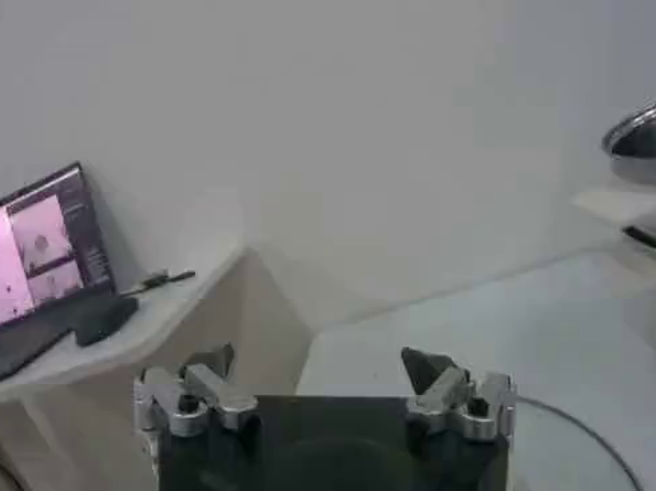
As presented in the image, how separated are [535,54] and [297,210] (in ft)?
1.387

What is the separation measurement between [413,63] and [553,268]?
37.8 centimetres

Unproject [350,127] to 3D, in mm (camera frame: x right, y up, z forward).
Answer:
(35, 189, 707)

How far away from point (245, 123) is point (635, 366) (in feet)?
2.023

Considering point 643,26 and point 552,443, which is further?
point 643,26

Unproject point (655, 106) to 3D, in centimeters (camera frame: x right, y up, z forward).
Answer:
(32.5, 13.9, 45.9)

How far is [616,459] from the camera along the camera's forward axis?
14.99 inches

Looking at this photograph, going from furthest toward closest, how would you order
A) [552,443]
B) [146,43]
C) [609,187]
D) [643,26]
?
1. [146,43]
2. [643,26]
3. [552,443]
4. [609,187]

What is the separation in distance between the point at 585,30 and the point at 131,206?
2.551 ft

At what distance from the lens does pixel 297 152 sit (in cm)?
73.4

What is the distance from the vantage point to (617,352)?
0.490 meters

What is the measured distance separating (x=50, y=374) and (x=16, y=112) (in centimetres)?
55.9

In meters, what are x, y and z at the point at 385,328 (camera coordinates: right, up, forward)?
(0.093, -0.138, 0.738)

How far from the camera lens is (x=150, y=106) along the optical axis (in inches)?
29.37

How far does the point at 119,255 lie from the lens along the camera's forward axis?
84.7 centimetres

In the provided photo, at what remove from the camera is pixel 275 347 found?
33.74 inches

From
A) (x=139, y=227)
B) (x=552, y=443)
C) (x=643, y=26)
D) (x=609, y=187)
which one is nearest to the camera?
(x=609, y=187)

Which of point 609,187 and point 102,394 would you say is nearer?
point 609,187

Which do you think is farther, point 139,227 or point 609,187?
point 139,227

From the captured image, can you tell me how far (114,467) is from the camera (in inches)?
40.42

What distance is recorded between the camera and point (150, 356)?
0.910 m

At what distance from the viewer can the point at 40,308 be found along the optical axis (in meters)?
0.827

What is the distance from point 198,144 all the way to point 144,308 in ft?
0.999
